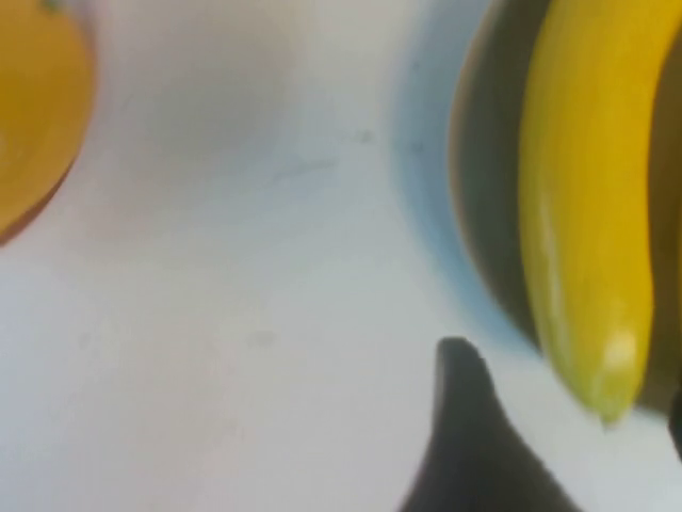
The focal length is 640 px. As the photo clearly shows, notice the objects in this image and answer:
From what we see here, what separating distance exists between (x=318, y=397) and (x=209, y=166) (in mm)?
98

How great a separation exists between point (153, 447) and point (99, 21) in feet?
0.546

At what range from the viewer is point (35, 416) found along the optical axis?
0.268m

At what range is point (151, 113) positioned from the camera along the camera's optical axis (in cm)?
24.9

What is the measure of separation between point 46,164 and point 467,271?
5.89 inches

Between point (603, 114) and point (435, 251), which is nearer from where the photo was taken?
point (603, 114)

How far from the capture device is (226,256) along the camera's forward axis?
0.821 ft

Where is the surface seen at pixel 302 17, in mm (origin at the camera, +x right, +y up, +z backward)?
(-13, 92, -238)

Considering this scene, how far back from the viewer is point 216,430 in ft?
0.831

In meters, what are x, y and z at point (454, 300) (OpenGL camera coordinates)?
(0.043, -0.011, -0.239)

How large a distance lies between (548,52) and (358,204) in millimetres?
83

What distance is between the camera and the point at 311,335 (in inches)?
9.73

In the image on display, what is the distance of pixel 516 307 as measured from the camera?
0.755 ft

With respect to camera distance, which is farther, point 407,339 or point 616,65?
point 407,339

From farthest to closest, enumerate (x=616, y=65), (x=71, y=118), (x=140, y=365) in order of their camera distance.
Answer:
(x=140, y=365)
(x=71, y=118)
(x=616, y=65)

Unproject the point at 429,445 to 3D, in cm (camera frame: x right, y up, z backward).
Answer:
(3.4, -6.6, -24.4)

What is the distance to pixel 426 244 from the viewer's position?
0.238 meters

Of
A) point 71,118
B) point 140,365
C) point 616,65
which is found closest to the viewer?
point 616,65

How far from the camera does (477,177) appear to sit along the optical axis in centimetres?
23.0

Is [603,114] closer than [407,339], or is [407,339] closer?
[603,114]

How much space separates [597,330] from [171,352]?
0.519 ft

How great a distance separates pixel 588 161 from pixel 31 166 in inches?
6.80

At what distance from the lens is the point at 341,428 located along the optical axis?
0.808 feet
